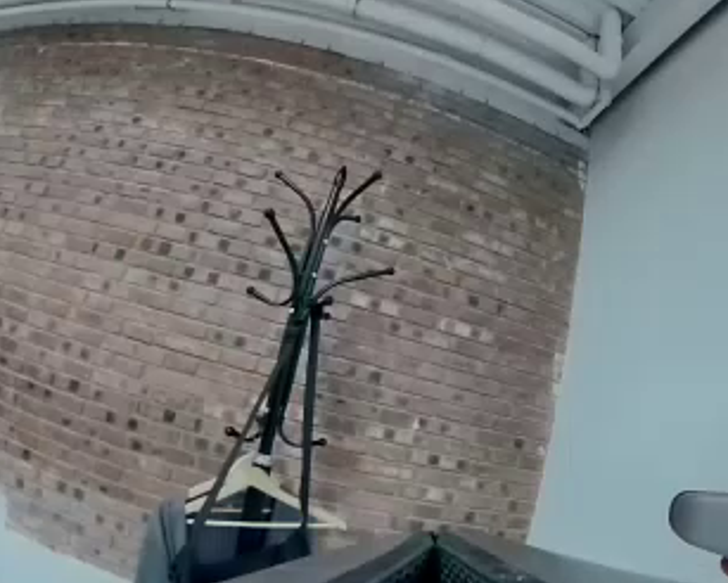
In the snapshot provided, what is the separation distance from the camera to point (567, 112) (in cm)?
136.0

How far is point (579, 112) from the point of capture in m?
1.348

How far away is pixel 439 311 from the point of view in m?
1.232

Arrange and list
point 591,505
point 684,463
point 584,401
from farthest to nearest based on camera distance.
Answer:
1. point 584,401
2. point 591,505
3. point 684,463

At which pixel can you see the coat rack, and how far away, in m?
(309, 292), 0.903 m

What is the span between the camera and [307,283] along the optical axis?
90.6 centimetres

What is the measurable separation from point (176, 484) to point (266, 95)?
144.1 centimetres

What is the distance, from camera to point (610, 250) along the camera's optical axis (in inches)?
46.77

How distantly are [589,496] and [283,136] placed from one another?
1.657 meters

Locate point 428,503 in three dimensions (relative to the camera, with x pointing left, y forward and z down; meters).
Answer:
(-0.197, 1.046, 0.708)

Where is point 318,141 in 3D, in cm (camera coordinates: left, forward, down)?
(17.8, 136.3, -57.1)

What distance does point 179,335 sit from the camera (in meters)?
1.127

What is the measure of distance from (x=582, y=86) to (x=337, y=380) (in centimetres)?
147.6

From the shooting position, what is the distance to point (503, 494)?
1072 millimetres

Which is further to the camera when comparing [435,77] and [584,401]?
[435,77]

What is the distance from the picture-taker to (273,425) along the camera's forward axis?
80.9cm

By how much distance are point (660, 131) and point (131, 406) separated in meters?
2.122

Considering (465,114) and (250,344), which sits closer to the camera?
(250,344)
